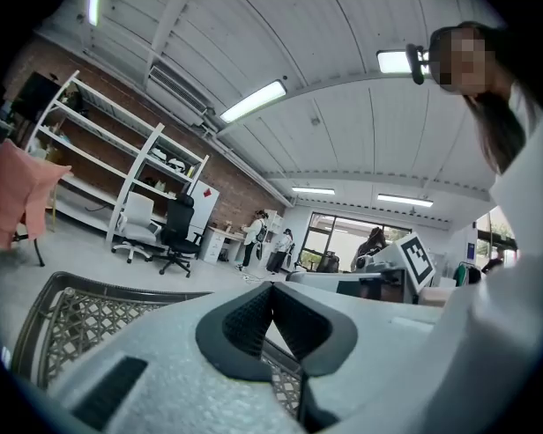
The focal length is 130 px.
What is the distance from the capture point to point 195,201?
2.257 metres

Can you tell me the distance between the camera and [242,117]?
6.356 ft

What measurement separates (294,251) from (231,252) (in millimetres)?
2526

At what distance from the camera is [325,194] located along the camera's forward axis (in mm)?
4115

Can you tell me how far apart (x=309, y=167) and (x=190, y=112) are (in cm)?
279.2

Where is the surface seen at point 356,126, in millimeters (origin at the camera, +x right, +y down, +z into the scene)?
(1251, -1341, 1543)

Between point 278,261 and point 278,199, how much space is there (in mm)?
2292

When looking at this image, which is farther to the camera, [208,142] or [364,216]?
[364,216]

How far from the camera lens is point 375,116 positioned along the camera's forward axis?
125.1 cm

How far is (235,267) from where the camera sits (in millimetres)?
3154

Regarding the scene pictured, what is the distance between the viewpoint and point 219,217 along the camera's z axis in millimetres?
3384

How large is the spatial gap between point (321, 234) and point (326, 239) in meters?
0.284

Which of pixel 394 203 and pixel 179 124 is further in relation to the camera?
pixel 394 203

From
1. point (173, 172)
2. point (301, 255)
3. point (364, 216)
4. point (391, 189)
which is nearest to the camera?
point (173, 172)

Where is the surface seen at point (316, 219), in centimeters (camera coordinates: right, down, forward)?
(177.0, 10.3, 504.1)

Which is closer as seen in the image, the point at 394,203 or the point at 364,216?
the point at 394,203

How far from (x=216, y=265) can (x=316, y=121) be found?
10.903ft

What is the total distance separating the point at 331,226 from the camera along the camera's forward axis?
4.669 metres

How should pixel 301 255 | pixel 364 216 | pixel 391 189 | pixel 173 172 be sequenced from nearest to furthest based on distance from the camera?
pixel 173 172 → pixel 391 189 → pixel 364 216 → pixel 301 255

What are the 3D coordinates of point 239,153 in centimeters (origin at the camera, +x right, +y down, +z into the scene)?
(-91.0, -180.0, 351.4)

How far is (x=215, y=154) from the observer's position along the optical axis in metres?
2.979

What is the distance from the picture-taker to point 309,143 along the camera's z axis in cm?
231.0

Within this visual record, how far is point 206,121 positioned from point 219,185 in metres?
1.528
